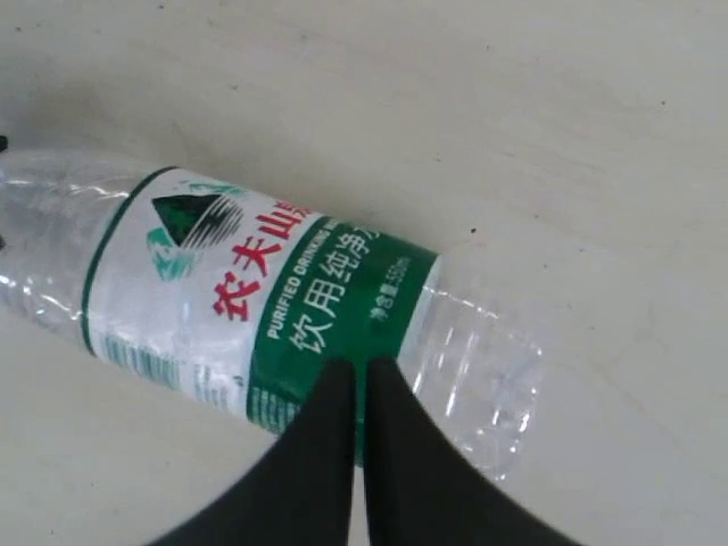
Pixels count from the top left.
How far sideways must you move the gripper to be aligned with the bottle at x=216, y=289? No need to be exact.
Around 4 cm left.
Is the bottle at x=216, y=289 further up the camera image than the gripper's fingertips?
Yes.
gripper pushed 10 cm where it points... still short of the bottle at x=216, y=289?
No
